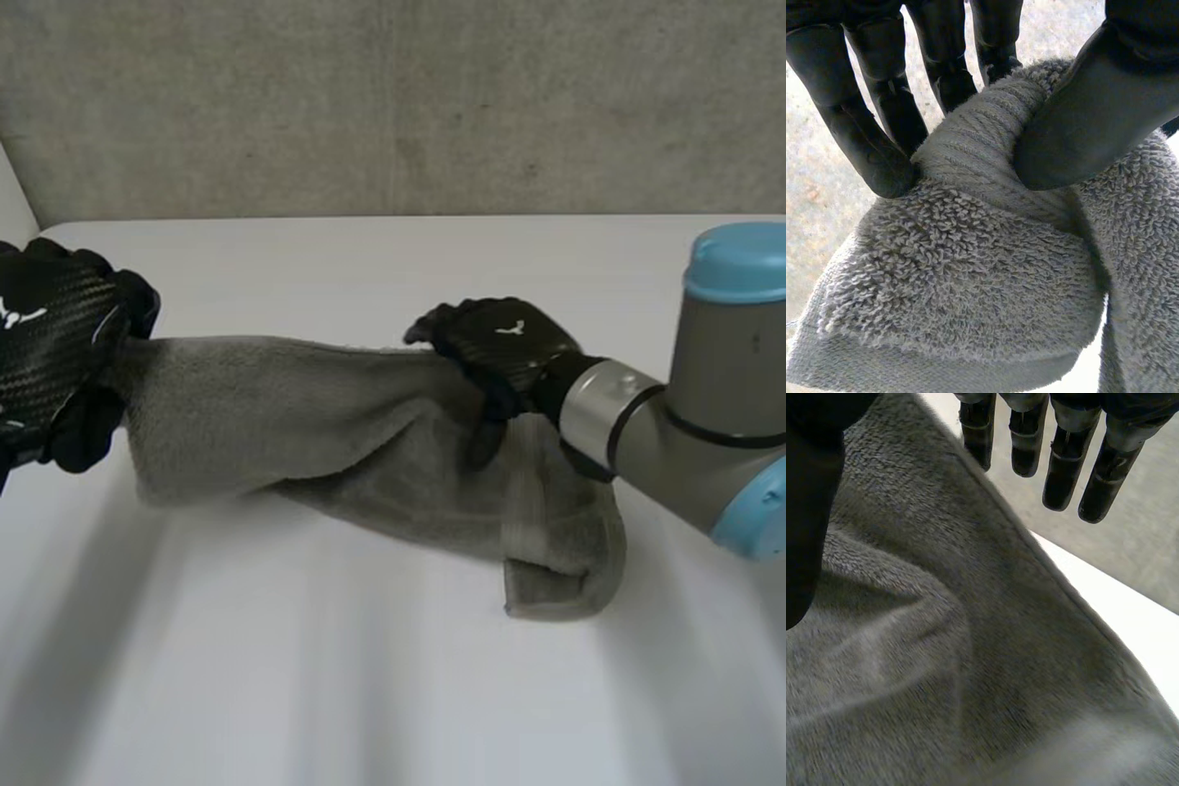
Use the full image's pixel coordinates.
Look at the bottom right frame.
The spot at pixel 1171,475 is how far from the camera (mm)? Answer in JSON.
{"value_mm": 533}

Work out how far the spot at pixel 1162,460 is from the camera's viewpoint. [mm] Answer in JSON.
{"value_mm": 540}

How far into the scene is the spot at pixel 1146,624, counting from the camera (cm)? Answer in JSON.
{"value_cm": 46.8}

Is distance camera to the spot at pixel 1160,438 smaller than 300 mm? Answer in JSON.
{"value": false}

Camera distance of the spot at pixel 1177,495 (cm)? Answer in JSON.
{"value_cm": 52.9}

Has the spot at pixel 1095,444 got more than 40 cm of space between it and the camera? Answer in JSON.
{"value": true}

